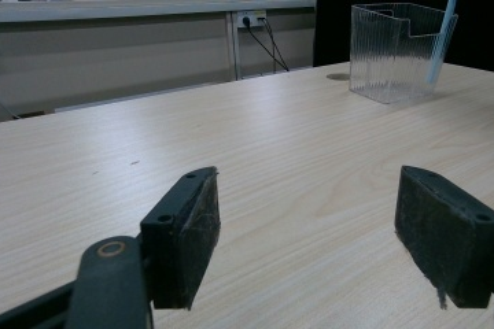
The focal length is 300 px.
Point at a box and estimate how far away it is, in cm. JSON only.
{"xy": [397, 51], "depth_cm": 35.7}
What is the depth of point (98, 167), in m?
0.27
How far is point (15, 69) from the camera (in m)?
1.14
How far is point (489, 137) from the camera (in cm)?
31.4
